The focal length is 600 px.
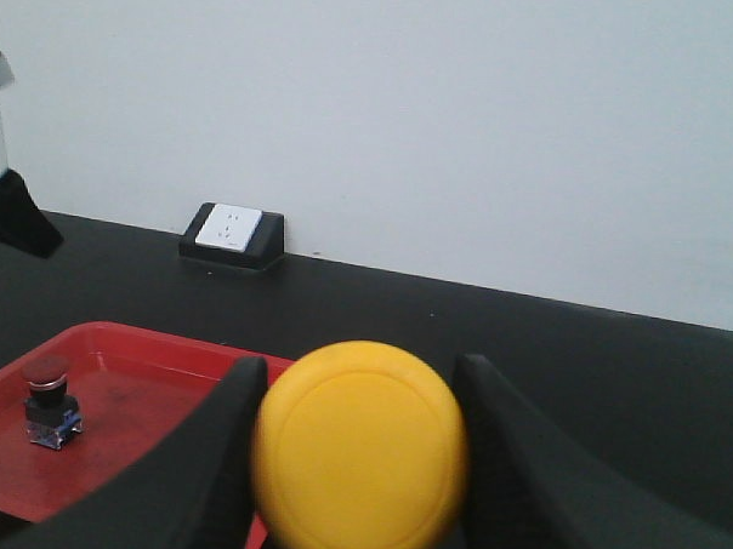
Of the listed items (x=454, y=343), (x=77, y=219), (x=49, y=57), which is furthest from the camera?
(x=77, y=219)

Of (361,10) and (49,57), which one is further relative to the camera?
(49,57)

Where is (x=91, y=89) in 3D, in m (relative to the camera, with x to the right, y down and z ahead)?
(-0.472, -0.319, 1.019)

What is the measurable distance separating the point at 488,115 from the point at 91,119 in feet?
2.25

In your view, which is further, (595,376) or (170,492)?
(595,376)

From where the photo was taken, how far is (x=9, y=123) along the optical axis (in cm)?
109.9

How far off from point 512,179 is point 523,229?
0.08m

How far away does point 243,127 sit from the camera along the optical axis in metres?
0.96

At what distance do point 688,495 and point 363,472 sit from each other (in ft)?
1.84

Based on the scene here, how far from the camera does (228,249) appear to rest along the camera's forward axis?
950mm

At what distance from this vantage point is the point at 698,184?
799mm

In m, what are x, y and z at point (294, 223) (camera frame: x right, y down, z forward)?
(-0.122, -0.086, 1.002)

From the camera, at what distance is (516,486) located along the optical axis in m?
0.08

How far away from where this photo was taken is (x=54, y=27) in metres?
0.99

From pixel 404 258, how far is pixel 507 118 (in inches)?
10.64

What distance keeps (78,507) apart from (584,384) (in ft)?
2.31

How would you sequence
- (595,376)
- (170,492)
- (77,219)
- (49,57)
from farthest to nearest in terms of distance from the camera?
(77,219)
(49,57)
(595,376)
(170,492)

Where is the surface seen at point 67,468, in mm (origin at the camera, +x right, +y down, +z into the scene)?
(-259, 168, 527)

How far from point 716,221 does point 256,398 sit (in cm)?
86.3

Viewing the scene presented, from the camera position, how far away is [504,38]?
31.38 inches

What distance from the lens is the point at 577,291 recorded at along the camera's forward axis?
903 millimetres

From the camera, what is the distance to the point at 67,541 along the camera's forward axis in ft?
0.20
